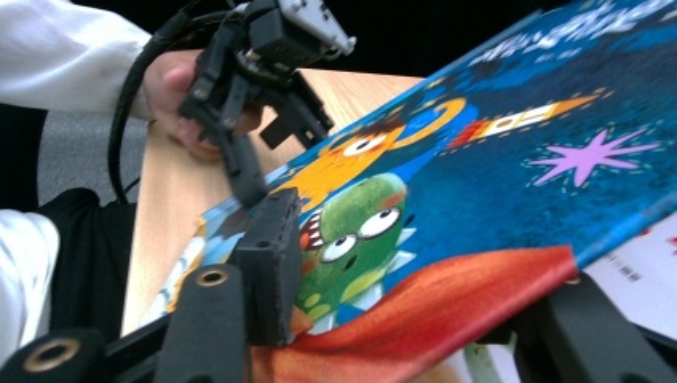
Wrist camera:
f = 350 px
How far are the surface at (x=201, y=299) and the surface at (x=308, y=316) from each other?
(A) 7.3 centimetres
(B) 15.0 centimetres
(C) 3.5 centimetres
C
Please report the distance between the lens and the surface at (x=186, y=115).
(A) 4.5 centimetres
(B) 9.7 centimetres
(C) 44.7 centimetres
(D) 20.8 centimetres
D
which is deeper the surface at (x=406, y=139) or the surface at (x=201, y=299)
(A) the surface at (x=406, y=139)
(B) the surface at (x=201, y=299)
A
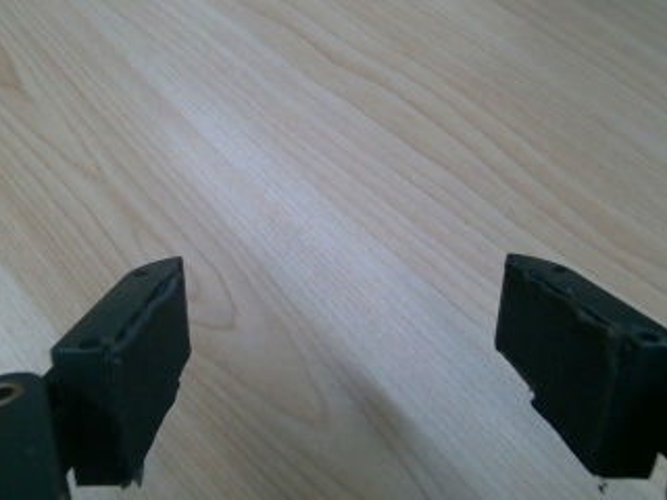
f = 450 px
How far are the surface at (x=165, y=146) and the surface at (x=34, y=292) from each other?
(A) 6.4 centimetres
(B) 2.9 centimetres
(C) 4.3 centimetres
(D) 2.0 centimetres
A
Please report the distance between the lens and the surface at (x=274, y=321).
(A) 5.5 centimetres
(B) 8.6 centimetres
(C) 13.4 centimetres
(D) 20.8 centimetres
C
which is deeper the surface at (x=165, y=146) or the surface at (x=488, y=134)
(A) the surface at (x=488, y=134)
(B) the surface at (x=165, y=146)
A
